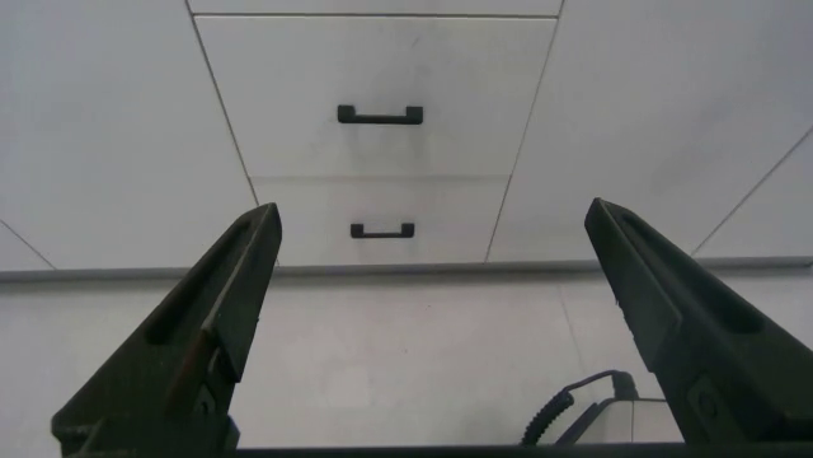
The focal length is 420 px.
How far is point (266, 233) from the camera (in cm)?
12.3
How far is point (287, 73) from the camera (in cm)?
44.8
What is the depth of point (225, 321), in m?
0.094
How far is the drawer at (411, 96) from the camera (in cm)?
48.5
